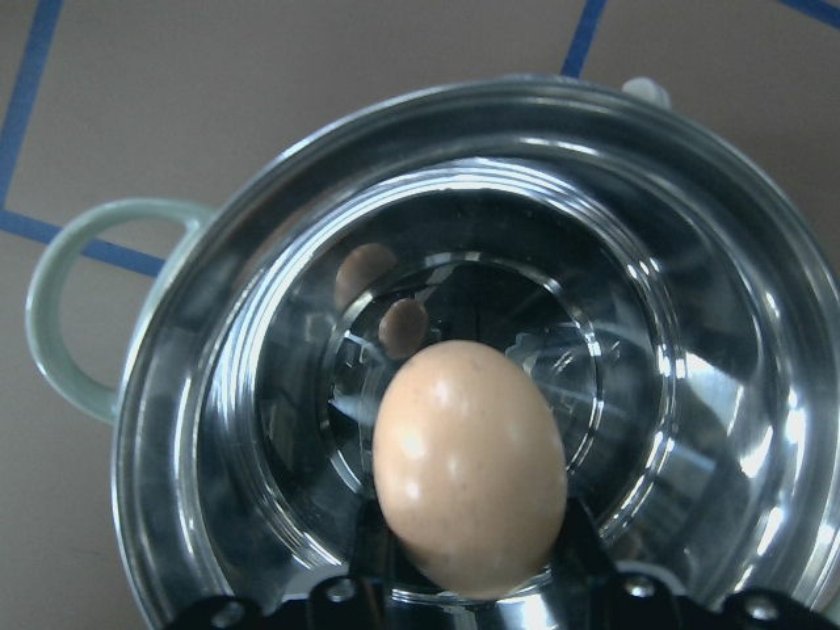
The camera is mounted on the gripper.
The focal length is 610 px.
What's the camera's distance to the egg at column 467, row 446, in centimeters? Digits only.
12.7
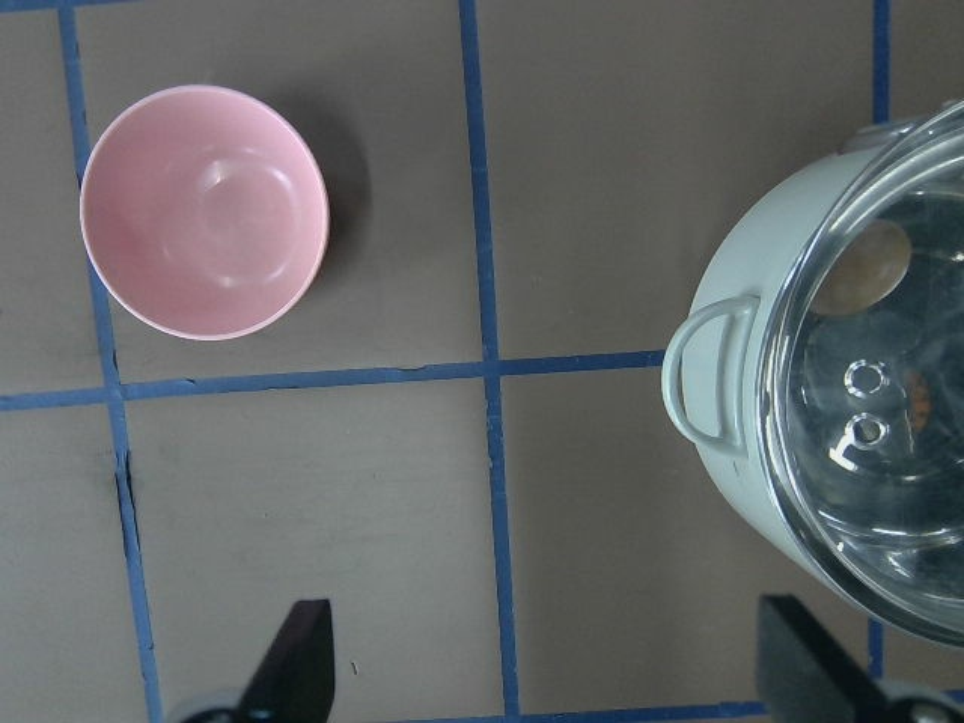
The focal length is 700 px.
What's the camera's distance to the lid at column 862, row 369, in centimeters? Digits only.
39.2
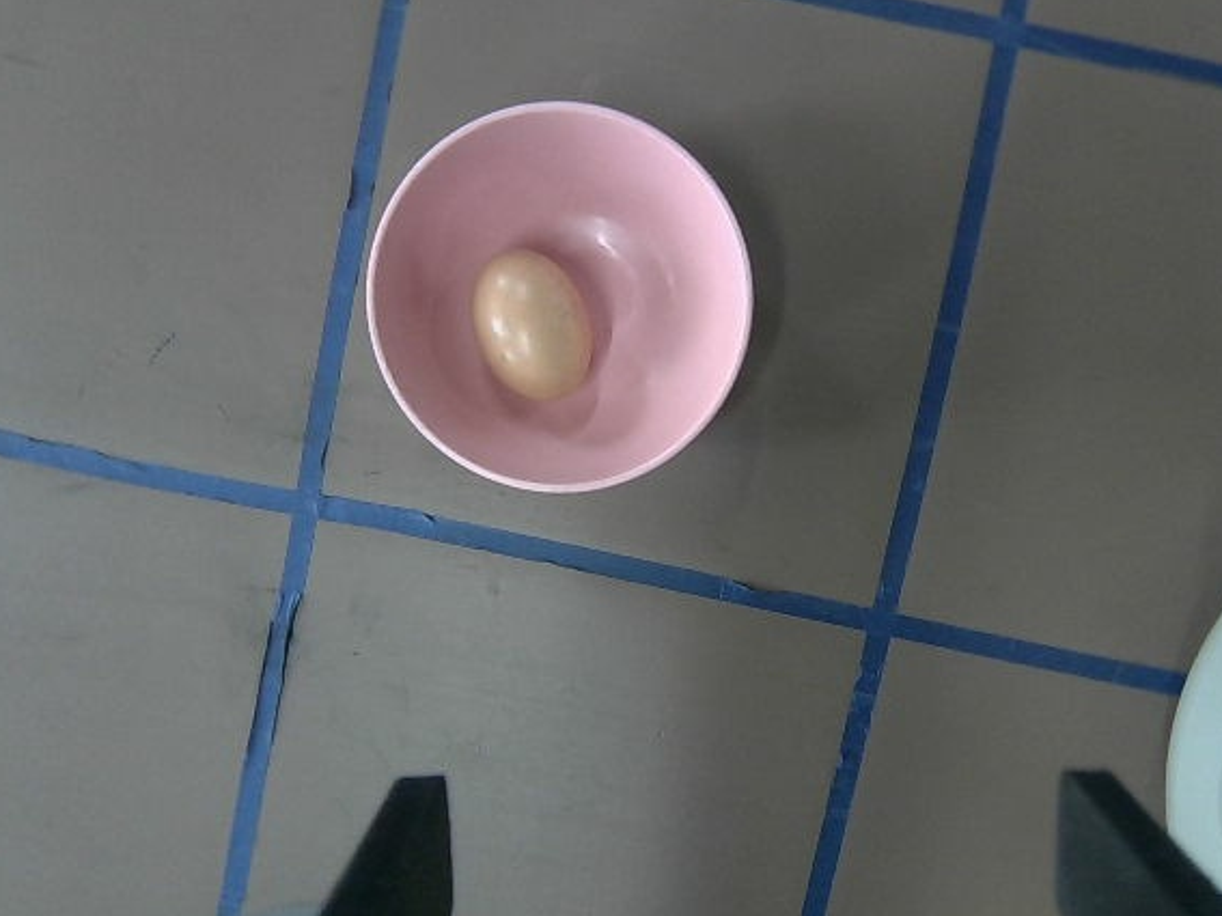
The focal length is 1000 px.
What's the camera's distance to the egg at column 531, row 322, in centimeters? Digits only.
36.7
